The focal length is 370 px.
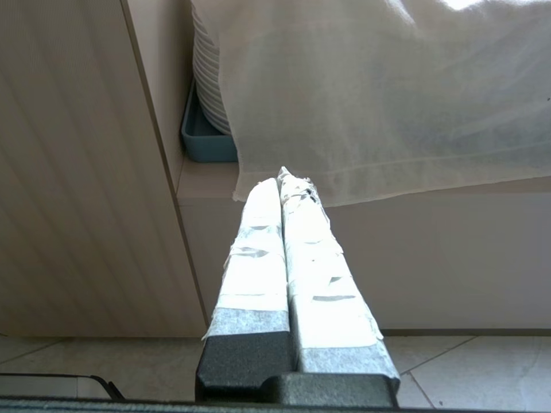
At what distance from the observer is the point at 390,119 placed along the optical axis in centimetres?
42.3

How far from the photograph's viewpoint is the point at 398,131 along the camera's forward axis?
0.434m

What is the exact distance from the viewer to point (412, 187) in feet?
1.444

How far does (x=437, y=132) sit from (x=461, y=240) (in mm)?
158

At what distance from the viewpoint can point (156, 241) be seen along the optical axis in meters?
0.472

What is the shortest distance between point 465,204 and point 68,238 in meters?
0.500

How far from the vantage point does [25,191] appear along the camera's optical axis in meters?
0.402

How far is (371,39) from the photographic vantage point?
14.48 inches

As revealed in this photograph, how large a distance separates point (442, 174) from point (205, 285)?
0.371 m

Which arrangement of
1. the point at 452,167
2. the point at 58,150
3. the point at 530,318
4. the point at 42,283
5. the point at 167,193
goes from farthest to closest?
the point at 530,318, the point at 42,283, the point at 452,167, the point at 167,193, the point at 58,150

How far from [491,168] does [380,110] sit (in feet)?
0.533

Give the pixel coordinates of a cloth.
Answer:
[397,103]

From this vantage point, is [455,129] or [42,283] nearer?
[455,129]

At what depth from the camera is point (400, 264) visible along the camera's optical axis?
0.548 meters

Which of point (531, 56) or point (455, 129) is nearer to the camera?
point (531, 56)

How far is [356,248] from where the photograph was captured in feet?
1.700

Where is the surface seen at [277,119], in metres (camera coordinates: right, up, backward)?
(0.002, 0.097, -0.416)

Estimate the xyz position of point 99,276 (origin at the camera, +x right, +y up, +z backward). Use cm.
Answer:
(-26.0, -10.3, -53.0)
